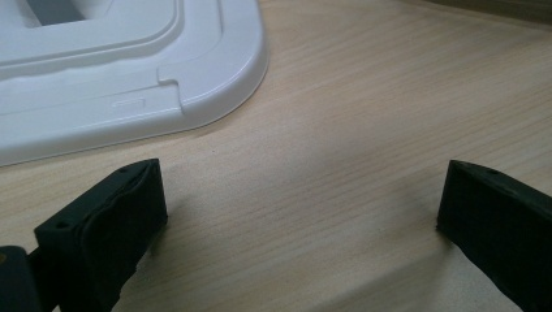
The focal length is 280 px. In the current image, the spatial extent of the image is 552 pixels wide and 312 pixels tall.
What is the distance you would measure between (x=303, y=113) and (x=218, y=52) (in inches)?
1.73

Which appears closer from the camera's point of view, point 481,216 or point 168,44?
point 481,216

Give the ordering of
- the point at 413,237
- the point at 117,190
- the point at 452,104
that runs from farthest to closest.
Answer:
1. the point at 452,104
2. the point at 413,237
3. the point at 117,190

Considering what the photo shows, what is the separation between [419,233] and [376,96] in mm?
58

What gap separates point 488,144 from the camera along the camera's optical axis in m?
0.111

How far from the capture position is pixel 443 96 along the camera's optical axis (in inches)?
4.77

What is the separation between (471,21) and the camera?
141mm

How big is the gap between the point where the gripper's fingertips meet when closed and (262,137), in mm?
21

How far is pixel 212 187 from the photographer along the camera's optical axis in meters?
0.104

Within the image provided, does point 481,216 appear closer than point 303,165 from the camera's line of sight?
Yes

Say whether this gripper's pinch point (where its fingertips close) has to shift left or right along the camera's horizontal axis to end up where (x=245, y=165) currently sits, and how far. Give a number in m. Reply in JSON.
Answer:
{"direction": "left", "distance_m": 0.022}

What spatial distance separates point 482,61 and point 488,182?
8.9 centimetres

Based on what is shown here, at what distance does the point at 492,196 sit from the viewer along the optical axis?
68 millimetres

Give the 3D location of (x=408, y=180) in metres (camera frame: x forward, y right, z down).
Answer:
(0.105, 0.050, 0.009)

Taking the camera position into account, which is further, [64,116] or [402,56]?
[402,56]

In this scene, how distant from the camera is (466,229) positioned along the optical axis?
77 mm

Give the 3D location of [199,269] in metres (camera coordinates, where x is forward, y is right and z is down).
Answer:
(0.092, -0.025, 0.038)

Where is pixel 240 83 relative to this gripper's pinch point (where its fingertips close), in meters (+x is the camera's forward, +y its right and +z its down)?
(0.001, -0.025, -0.035)

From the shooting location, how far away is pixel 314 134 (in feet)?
0.371

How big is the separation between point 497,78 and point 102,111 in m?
0.168

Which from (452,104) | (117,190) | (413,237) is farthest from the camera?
(452,104)

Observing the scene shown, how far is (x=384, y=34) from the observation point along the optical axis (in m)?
0.137

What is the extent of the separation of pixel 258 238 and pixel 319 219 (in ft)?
0.073

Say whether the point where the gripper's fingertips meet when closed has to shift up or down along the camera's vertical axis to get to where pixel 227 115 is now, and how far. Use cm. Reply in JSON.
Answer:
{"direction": "up", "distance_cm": 2.3}

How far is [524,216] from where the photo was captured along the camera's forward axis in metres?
0.062

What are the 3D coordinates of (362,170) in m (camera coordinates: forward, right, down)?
(0.107, 0.033, 0.006)
